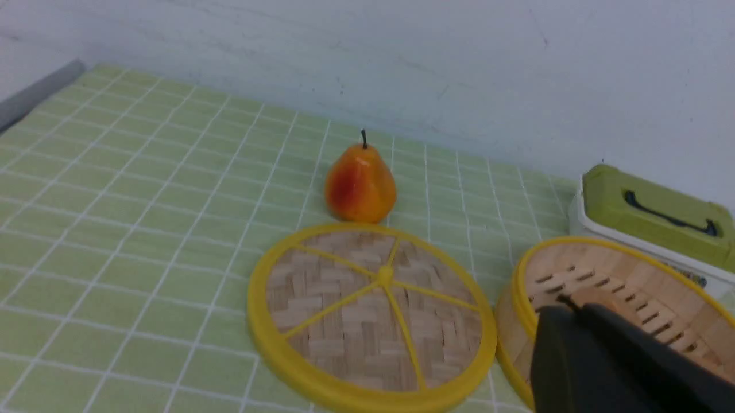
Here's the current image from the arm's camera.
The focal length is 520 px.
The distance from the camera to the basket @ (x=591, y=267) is 525 millimeters.
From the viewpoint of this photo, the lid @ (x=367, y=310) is 444 millimeters away.
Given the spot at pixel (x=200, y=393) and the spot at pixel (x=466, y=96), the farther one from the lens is the spot at pixel (x=466, y=96).
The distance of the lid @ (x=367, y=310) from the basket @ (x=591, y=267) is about 241 millimeters.
